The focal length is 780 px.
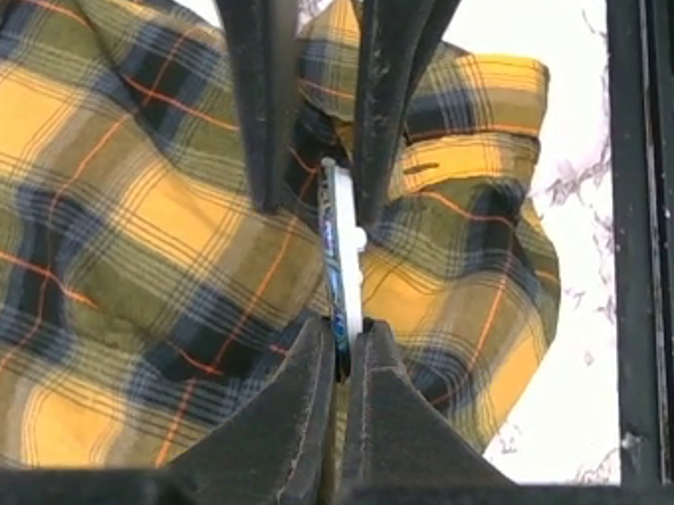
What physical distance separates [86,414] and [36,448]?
1.19 inches

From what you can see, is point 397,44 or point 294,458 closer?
point 294,458

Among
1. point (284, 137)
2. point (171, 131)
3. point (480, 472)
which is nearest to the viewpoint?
point (480, 472)

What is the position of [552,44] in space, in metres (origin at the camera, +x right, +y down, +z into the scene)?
(0.143, -0.138, 0.505)

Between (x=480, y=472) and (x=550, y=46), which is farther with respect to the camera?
(x=550, y=46)

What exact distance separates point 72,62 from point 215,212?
109 millimetres

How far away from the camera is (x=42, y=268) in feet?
1.191

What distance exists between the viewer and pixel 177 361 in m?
0.330

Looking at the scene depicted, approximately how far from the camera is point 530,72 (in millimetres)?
436

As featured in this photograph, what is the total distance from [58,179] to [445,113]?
0.195m

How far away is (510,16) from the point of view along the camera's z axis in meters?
0.504

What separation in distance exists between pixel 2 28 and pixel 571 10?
351mm

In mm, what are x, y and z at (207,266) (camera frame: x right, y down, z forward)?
(-59, 6, 362)

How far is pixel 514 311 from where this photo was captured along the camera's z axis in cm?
37.1

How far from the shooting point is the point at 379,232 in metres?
0.375

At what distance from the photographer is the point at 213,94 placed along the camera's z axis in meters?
0.420

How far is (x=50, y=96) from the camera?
39.3cm
